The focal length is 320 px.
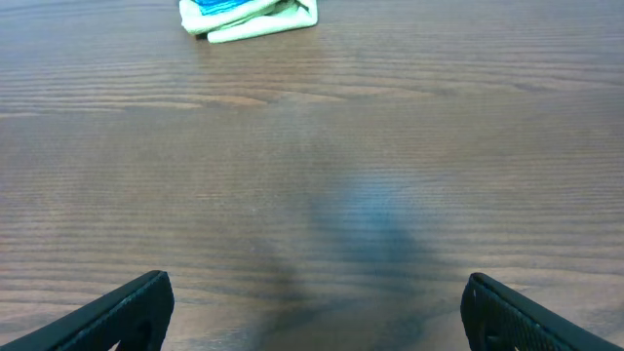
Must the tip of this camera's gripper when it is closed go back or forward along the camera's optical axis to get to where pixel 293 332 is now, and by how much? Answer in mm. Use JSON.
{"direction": "forward", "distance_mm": 90}

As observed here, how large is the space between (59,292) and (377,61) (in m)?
0.332

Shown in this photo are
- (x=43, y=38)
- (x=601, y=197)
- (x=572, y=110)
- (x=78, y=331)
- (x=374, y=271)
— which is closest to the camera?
(x=78, y=331)

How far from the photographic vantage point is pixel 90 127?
29.4 centimetres

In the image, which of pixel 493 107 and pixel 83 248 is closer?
pixel 83 248

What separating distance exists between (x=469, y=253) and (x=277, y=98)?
0.211m

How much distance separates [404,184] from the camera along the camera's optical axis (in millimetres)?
243

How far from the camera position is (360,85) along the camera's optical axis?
1.030 ft

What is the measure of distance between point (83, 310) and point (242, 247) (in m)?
0.152

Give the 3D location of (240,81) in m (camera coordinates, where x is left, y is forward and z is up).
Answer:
(0.076, 0.324, 0.097)

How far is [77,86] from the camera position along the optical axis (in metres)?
0.331

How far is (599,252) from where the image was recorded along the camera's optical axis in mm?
207

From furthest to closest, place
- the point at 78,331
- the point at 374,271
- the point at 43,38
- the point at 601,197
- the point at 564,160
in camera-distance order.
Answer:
the point at 43,38 → the point at 564,160 → the point at 601,197 → the point at 374,271 → the point at 78,331

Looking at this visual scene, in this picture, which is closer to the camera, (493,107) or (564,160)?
(564,160)

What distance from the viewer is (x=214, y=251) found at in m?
0.217

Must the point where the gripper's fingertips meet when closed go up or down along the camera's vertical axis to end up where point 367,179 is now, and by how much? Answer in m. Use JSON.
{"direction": "up", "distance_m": 0.031}

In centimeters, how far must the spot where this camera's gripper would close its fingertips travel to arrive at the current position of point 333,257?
11.8

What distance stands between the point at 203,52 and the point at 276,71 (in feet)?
0.316

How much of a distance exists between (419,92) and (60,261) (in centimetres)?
32.3

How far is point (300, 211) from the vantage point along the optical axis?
0.233m

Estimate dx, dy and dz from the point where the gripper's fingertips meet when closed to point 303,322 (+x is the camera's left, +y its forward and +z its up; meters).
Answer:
(0.005, 0.093, -0.054)

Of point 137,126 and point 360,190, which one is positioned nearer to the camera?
point 360,190

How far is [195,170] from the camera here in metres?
0.259

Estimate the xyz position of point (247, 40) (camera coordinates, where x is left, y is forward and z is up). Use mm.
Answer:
(78, 369, 159)

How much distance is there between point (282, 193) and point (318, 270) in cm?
6.6

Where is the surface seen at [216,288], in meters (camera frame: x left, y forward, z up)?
(0.062, 0.202, -0.072)

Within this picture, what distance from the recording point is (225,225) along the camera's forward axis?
8.99 inches
